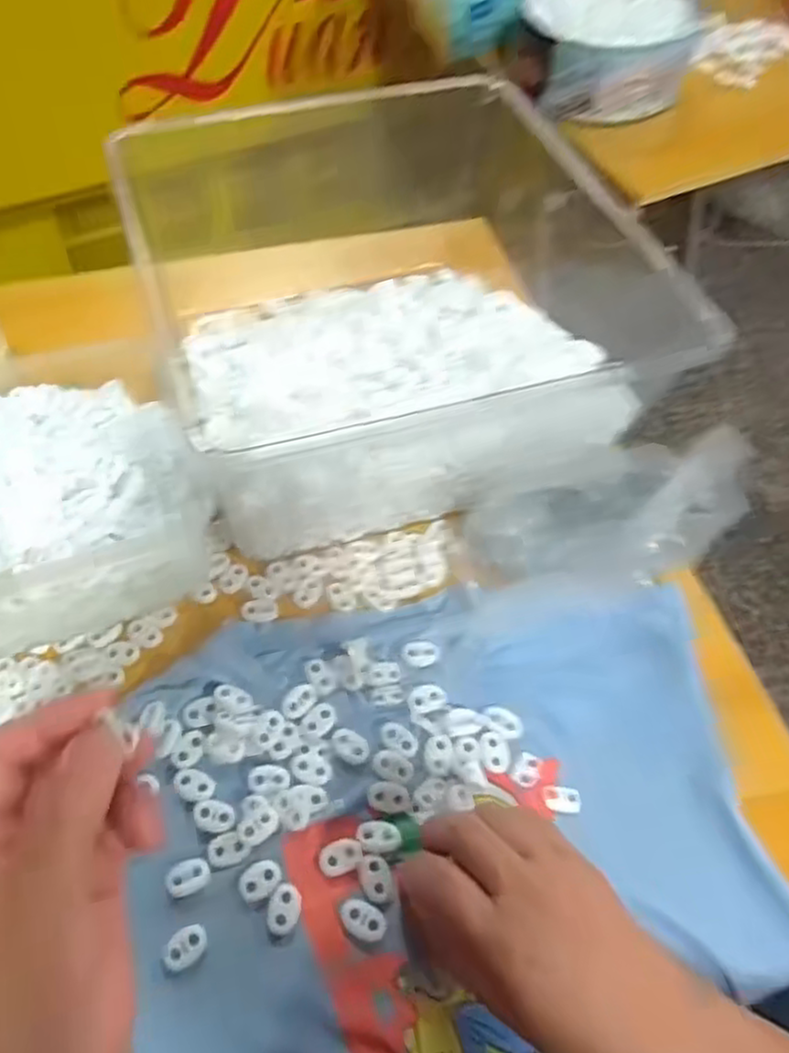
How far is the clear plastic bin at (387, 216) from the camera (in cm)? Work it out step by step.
Endpoints: (171, 400), (678, 263)
Real span ≈ 37.1 cm
Span in pixels = √((678 - 171)² + (400 - 263)²) = 525 px
Focal length ≈ 690 px
Distance = focal length · real span / span in pixels = 690 · 37.1 / 525 = 48.8 cm
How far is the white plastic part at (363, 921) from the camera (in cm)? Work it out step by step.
Endpoints: (341, 920), (387, 920)
Real span ≈ 2.3 cm
Span in pixels = 387 - 341 = 46 px
Distance = focal length · real span / span in pixels = 690 · 2.3 / 46 = 34.5 cm
